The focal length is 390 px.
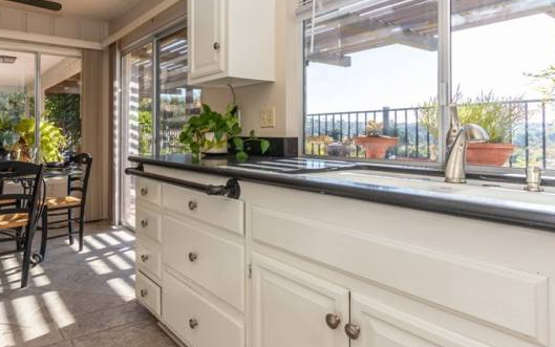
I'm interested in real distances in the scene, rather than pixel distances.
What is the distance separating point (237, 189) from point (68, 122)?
381cm

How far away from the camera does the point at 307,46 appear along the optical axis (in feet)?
7.28

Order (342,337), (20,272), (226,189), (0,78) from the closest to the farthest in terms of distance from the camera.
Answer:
(342,337) → (226,189) → (20,272) → (0,78)

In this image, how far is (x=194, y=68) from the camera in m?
2.33

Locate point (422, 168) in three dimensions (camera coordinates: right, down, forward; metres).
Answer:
(0.57, -0.03, 1.68)

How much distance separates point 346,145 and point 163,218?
1.01 m

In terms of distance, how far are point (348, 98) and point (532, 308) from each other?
1.39 metres

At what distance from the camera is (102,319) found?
2253mm

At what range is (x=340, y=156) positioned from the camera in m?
2.09

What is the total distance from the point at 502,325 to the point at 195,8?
2.10 meters

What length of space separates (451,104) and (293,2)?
108 cm

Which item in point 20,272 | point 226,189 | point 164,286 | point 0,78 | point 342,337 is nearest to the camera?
point 342,337

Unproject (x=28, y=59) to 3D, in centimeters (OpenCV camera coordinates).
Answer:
(-287, -131, 410)

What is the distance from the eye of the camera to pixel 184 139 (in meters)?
2.30

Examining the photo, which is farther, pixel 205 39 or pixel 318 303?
pixel 205 39

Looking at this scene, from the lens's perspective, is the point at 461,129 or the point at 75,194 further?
the point at 75,194

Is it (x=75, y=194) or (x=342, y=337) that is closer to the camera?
(x=342, y=337)

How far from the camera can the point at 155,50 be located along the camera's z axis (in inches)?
143

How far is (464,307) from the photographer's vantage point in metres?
0.92

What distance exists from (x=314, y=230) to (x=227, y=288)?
0.54 metres

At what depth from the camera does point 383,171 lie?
5.72 feet

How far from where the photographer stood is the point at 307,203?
49.1 inches

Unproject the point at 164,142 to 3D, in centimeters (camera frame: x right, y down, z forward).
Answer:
(-110, -30, 367)
